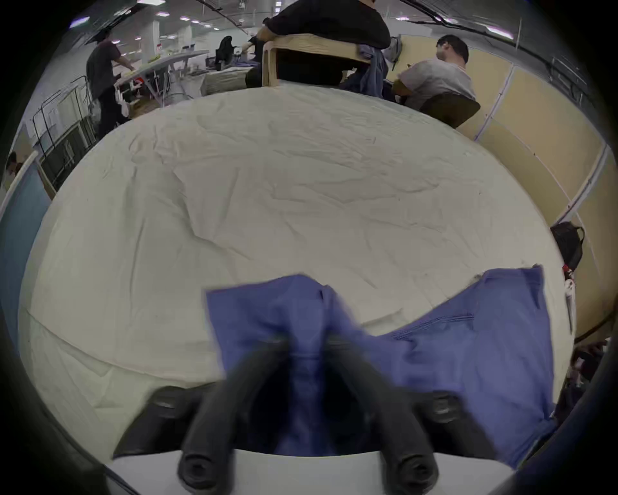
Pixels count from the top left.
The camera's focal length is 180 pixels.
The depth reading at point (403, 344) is 96 millimeters.
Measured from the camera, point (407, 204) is 184 millimeters away.
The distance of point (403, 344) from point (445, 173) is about 308 millimeters.
